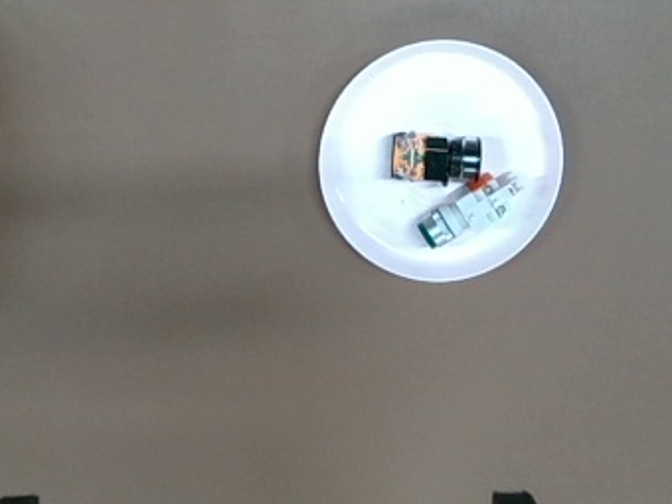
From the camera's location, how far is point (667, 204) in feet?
1.98

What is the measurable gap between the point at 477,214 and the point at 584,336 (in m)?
0.15

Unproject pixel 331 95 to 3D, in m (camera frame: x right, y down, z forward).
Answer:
(-0.004, -0.121, 0.587)

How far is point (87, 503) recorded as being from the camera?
0.68 metres

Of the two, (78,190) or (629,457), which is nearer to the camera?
(78,190)

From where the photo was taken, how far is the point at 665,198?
1.973ft

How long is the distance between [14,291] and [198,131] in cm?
20.7

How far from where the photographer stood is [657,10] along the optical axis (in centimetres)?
56.7

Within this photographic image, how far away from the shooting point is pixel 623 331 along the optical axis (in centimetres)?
62.7

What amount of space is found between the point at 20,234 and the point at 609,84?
1.576 ft

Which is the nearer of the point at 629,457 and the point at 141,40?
the point at 141,40

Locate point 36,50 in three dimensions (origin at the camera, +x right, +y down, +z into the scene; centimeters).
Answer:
(-23.2, -15.7, 58.1)

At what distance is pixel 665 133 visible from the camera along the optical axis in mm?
589

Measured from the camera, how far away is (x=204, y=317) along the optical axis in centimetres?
63.1

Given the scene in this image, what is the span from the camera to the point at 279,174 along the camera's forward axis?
60.2 cm

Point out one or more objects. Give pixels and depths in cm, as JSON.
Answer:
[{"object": "switch", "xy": [433, 157], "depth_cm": 57.4}, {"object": "plate", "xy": [362, 178], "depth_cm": 59.5}]

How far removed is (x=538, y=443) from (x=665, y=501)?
0.12 m
